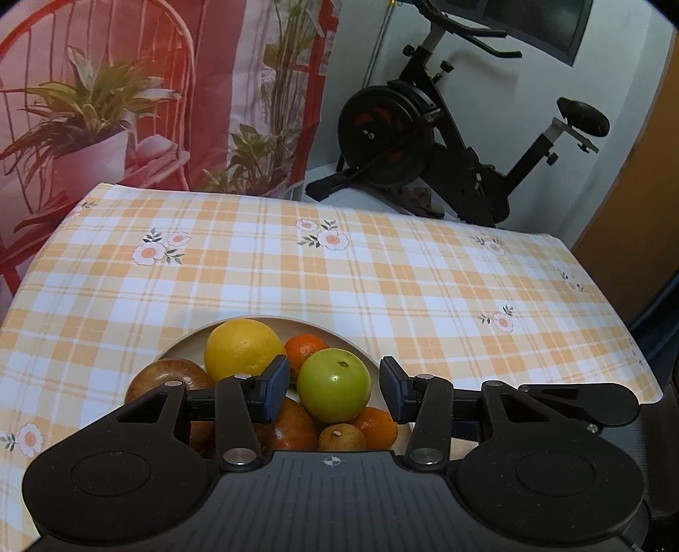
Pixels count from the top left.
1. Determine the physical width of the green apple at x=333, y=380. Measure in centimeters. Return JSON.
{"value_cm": 4.6}
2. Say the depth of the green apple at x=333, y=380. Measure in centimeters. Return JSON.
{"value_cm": 18.2}
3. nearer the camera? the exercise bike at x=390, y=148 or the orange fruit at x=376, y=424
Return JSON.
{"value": "orange fruit"}
